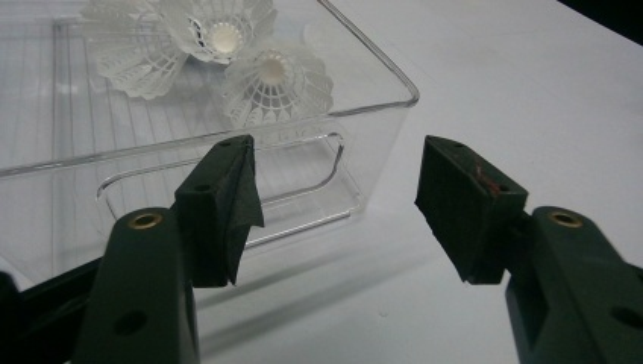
which one is more distant the spot at (x=440, y=17) or the spot at (x=17, y=141)
Answer:
The spot at (x=440, y=17)
From this vantage point, how far off is the spot at (x=65, y=108) (inches)?
Answer:
Roughly 8.0 in
Of the spot at (x=595, y=137) and the spot at (x=505, y=28), which has the smaller depth?
Answer:
The spot at (x=595, y=137)
Between the spot at (x=191, y=229) and the spot at (x=284, y=225), what's the distance (inches)?
Answer:
Roughly 3.7 in
For this image, determine the depth of the spot at (x=284, y=225). (Unit: inches)
Answer:
Roughly 6.7 in
